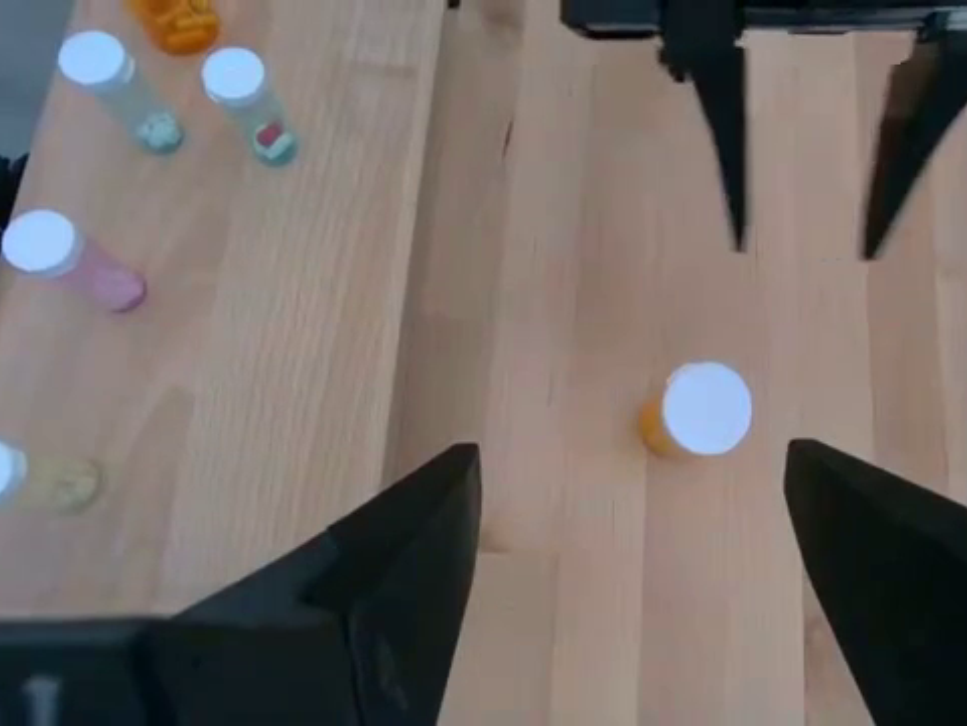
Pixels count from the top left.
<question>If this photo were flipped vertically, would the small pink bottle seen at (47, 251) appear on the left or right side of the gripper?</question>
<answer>left</answer>
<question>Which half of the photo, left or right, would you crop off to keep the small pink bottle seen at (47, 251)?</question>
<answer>right</answer>
